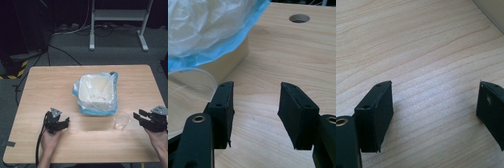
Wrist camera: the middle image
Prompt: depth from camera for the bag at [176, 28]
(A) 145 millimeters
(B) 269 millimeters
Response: (A)

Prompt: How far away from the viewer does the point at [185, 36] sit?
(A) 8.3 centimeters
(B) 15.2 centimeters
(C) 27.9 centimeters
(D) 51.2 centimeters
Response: (B)

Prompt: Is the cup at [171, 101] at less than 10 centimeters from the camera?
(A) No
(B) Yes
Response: (A)

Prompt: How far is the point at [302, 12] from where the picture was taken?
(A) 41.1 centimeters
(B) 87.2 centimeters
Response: (A)

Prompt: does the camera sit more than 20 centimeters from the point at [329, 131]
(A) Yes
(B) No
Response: (B)

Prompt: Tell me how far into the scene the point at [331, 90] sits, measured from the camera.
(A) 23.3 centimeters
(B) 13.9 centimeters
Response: (A)

